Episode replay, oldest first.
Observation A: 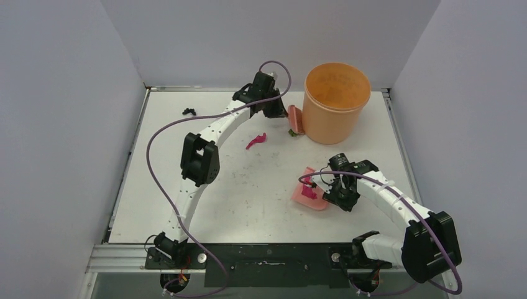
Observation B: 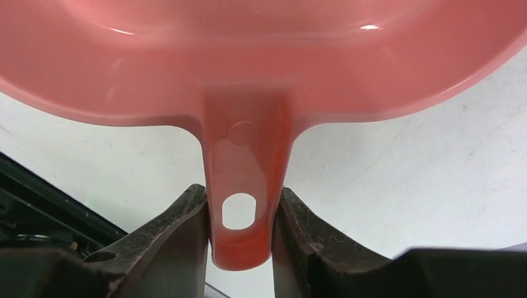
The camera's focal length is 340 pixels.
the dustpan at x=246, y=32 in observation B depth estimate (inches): 4.3
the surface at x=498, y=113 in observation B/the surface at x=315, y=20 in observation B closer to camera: surface at x=315, y=20 in observation B
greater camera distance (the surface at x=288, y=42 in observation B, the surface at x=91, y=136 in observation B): surface at x=91, y=136 in observation B
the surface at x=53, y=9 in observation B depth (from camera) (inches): 3.6
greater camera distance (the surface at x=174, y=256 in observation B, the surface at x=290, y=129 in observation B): surface at x=290, y=129 in observation B
